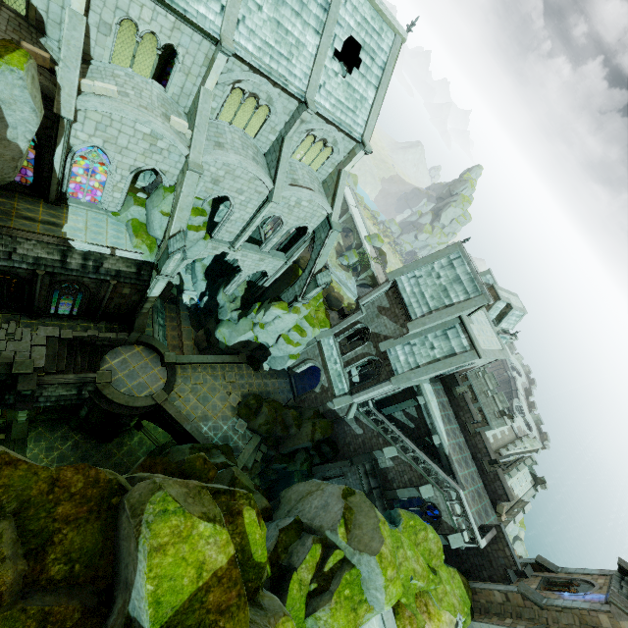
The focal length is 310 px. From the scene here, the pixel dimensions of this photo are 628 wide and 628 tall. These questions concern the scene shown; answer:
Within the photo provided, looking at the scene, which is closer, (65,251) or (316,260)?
(65,251)

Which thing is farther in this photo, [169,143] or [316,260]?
[316,260]

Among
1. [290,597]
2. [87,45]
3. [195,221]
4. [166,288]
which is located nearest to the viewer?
[290,597]

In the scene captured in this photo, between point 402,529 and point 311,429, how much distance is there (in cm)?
1126

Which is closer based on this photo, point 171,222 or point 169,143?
point 169,143

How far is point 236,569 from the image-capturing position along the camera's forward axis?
8.23 metres

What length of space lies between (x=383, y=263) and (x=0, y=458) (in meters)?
66.8

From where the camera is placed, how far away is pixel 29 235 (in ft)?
56.6

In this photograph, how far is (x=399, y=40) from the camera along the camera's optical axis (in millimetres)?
22953

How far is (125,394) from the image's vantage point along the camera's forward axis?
23.6m

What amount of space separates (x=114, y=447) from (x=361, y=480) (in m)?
22.6

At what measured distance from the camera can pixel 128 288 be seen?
71.8 feet

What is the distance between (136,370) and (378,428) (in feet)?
69.0

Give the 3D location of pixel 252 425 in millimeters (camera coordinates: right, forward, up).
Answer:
(-5701, 29188, -10352)

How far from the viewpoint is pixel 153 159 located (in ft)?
59.3

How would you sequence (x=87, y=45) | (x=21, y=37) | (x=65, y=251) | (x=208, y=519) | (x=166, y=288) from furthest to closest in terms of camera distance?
1. (x=166, y=288)
2. (x=65, y=251)
3. (x=87, y=45)
4. (x=21, y=37)
5. (x=208, y=519)

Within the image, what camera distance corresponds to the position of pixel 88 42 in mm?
15469

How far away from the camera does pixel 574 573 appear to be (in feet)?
68.7

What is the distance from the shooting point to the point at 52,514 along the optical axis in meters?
8.19

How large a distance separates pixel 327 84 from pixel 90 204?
1724 cm

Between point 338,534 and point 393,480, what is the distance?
1357 cm

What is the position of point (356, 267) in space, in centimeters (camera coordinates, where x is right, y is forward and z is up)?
(881, 6481, 962)

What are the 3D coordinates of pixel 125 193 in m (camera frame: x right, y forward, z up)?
(-11.80, 19.61, 7.51)
